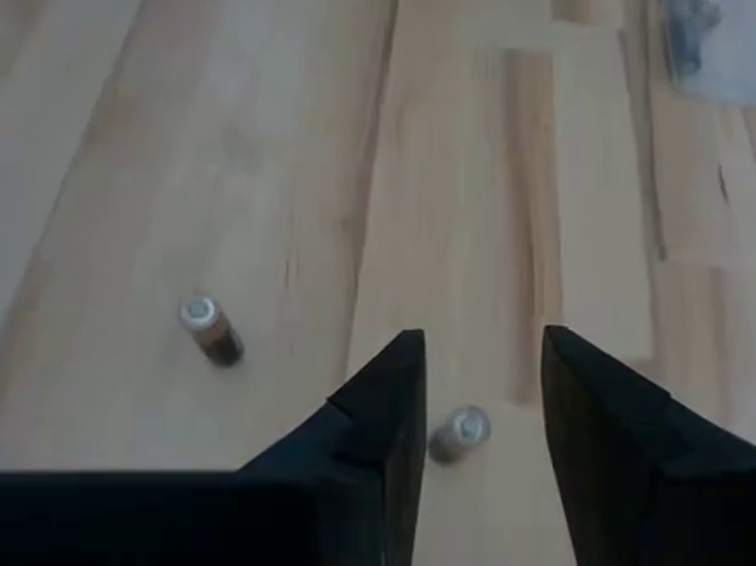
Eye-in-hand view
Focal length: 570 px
sensor-to-copper-topped battery at [202, 316] distance: 18.4 centimetres
the copper-topped battery at [202, 316] side relative to gripper (left/right): left
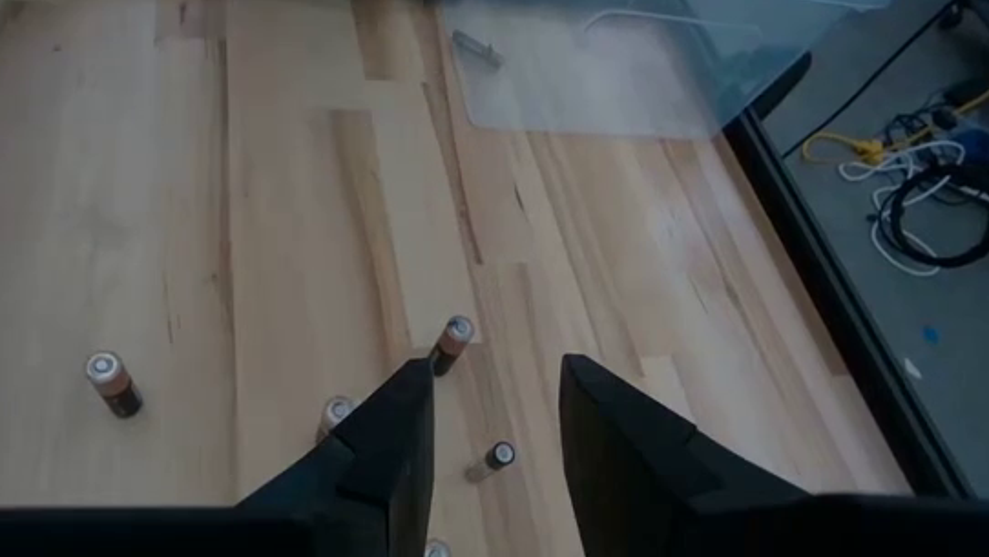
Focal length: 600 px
sensor-to-copper-and-black battery at [108, 377] distance: 23.4 centimetres
the copper-and-black battery at [108, 377] side relative to gripper (left/right): left
